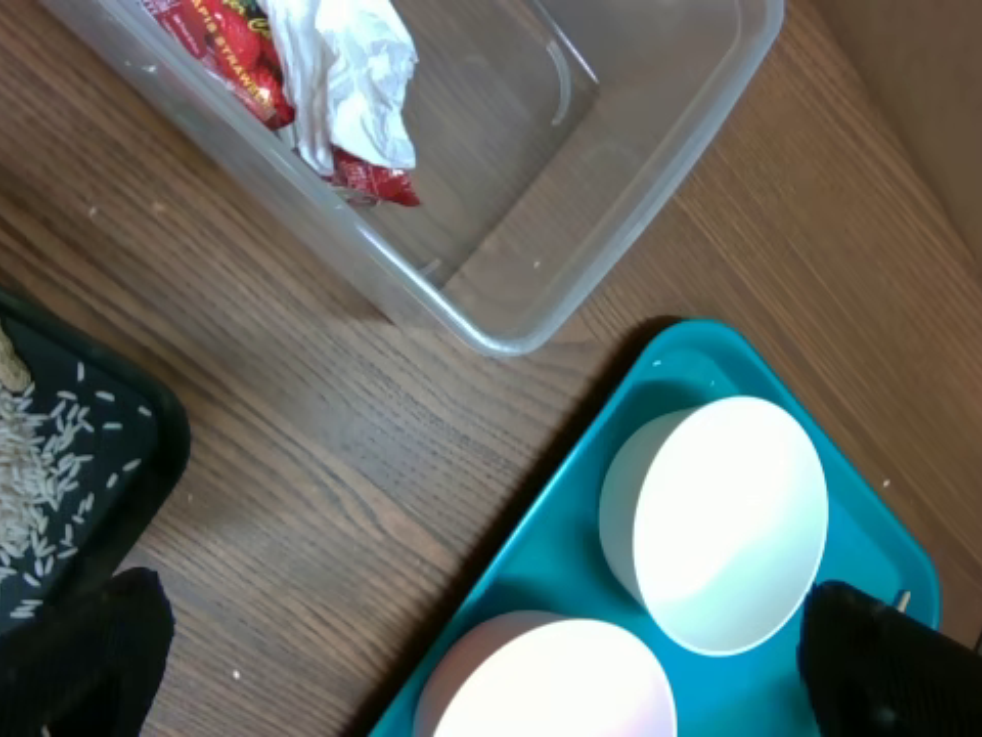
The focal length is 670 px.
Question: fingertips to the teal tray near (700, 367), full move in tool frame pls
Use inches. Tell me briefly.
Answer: Go 4.4in right, 3.2in down and 9.7in forward.

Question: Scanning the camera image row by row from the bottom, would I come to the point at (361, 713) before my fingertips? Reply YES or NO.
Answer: YES.

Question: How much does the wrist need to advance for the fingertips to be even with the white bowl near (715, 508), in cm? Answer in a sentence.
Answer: Along the tool axis, the white bowl near (715, 508) sits beyond the tool tip by 20.7cm.

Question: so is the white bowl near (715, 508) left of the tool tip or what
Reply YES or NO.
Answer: NO.

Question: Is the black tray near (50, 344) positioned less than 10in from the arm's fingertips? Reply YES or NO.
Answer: YES.

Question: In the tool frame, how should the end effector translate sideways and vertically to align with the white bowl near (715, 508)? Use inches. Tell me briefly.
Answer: Move 4.6in right and 5.6in down.

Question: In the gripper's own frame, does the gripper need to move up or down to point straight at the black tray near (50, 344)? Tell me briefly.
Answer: Shift down.

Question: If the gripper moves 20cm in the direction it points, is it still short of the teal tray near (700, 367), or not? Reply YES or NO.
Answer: YES.

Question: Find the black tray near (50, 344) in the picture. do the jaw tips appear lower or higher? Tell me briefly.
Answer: The jaw tips are lower in the picture.

